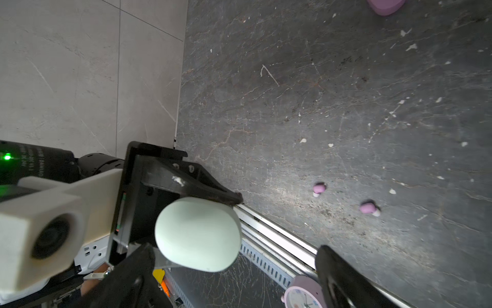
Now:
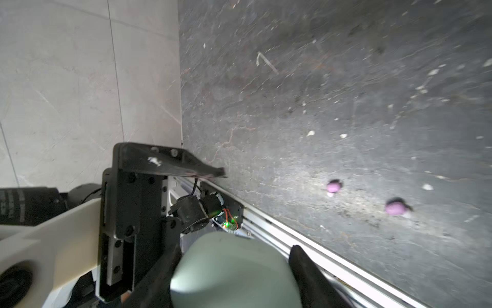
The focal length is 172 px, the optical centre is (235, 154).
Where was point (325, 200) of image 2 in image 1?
[311, 200]
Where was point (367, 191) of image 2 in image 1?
[346, 193]
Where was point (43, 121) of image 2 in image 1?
[35, 97]
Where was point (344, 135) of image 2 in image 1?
[331, 145]
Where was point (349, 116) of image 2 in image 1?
[336, 129]
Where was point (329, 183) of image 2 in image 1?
[315, 185]
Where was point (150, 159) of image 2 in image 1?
moved
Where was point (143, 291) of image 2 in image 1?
on the gripper
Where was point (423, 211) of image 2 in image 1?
[388, 211]
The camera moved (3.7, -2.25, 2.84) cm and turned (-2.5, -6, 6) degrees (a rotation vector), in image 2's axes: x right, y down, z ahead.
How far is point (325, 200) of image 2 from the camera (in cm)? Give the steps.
Same point in image 1: (311, 200)
Lens distortion: small
Without the rotation = (311, 200) rotated by (2.5, 6, -6) degrees = (337, 185)
Disparity in y = 185 - 200 = -15 px
Pixels from centre = 185 - 154 = 31 px
Depth = (focal length × move down - pixels from centre × move ahead) / disparity = (172 × (-2.25) - 31 × 2.84) / (-15) = (-387 - 88.04) / (-15) = -475.04 / (-15) = 31.7 cm
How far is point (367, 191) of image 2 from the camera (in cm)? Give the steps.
Same point in image 1: (346, 193)
Lens distortion: small
Without the rotation = (346, 193) rotated by (2.5, 6, -6) degrees = (376, 174)
Disparity in y = 174 - 191 = -17 px
Pixels from centre = 174 - 154 = 20 px
Depth = (focal length × move down - pixels from centre × move ahead) / disparity = (172 × (-2.25) - 20 × 2.84) / (-17) = (-387 - 56.8) / (-17) = -443.8 / (-17) = 26.1 cm
